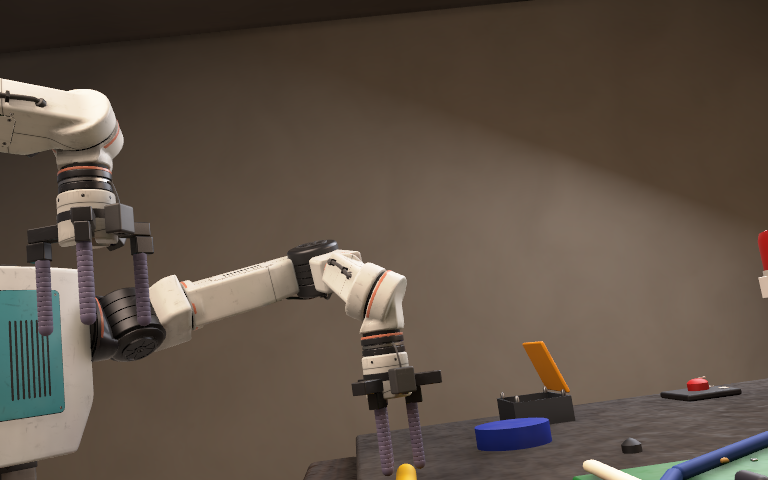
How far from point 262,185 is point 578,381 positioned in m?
1.65

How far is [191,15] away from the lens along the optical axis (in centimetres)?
307.8

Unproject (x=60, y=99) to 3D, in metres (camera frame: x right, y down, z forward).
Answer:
(-0.396, -0.172, 0.851)

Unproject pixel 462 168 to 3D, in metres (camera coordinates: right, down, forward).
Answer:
(0.361, -0.328, 3.197)

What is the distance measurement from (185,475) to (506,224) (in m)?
1.76

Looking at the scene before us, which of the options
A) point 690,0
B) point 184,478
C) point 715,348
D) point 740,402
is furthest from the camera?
point 690,0

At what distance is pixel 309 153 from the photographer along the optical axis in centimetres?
317.7

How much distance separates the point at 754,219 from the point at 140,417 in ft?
9.47

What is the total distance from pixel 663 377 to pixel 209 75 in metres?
2.46

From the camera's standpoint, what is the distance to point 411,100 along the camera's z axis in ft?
10.63

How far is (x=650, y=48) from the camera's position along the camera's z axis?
3337 millimetres

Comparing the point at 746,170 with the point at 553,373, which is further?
the point at 746,170

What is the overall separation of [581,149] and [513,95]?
0.41 metres

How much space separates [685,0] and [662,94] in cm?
50.5

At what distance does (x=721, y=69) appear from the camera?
10.941ft

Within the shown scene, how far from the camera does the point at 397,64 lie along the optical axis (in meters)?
3.27

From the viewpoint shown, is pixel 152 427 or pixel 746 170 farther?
pixel 746 170

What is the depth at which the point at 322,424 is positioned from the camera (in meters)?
2.98

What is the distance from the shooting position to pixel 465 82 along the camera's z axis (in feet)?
10.72

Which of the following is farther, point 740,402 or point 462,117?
point 462,117

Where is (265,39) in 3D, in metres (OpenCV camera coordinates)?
(-0.555, -0.939, 3.259)

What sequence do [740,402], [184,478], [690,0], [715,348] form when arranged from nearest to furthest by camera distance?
1. [740,402]
2. [184,478]
3. [715,348]
4. [690,0]

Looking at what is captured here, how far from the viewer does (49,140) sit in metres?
0.85
